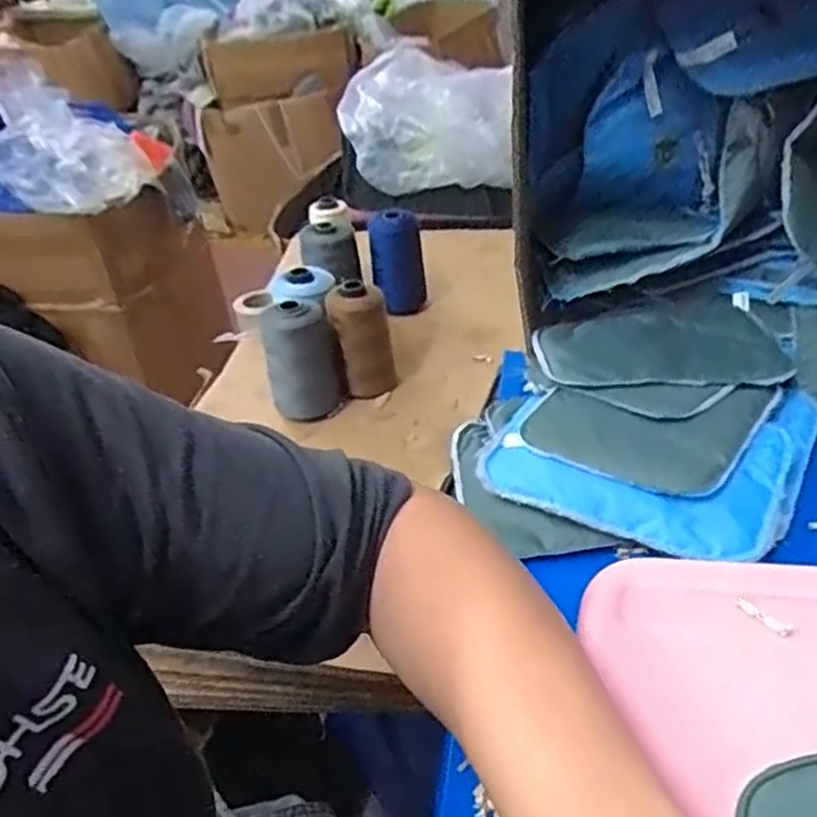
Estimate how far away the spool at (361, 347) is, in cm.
75.7
